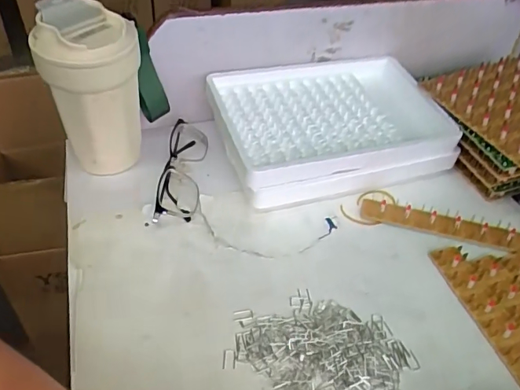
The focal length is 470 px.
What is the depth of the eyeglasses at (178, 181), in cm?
47.7
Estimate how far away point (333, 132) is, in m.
0.49
